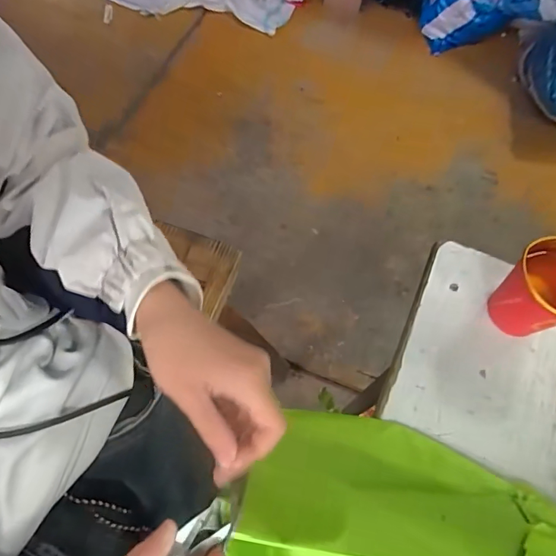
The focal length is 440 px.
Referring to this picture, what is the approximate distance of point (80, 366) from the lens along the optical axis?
35.5 centimetres

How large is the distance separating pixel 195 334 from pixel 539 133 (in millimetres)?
1574

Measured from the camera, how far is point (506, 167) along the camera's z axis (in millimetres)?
1408

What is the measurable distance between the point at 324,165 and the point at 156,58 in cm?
78.4

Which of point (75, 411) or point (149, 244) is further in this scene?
point (75, 411)

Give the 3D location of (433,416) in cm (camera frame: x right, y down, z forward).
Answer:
(14.0, 12.5, 39.1)

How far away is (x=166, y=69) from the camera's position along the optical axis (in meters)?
1.61

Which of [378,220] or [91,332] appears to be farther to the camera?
[378,220]

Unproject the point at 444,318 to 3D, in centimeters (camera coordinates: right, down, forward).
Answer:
(16.3, 4.0, 42.9)

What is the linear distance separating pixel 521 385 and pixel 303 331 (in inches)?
32.01

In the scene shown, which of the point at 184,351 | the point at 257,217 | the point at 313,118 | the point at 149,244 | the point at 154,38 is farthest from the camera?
the point at 154,38

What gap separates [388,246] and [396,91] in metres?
0.58

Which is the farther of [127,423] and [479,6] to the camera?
[479,6]

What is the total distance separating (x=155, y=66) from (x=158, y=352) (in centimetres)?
164.0

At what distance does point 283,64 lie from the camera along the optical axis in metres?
1.61

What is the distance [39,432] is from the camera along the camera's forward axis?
1.100 ft

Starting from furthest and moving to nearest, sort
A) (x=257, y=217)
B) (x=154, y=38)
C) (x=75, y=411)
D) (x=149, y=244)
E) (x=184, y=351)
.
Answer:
1. (x=154, y=38)
2. (x=257, y=217)
3. (x=75, y=411)
4. (x=149, y=244)
5. (x=184, y=351)

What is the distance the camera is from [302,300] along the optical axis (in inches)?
47.61

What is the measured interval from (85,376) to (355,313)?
939 mm

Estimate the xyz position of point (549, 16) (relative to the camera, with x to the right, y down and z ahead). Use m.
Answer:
(0.817, -0.783, 1.349)

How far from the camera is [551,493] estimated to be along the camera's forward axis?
1.190 ft

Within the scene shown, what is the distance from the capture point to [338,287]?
1.27 metres

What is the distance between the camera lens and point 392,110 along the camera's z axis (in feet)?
4.87
